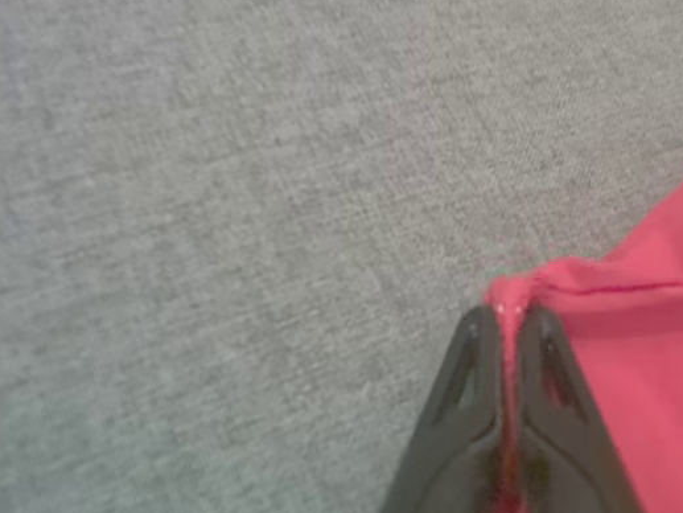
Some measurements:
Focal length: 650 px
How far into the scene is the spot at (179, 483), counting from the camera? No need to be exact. 9 cm
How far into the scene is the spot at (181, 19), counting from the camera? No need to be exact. 13 cm
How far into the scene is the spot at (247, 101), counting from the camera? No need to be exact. 12 cm
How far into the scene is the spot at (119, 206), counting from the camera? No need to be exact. 11 cm
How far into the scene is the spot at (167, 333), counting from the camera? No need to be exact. 10 cm
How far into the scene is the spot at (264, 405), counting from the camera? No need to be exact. 10 cm
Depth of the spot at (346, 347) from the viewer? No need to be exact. 10 cm
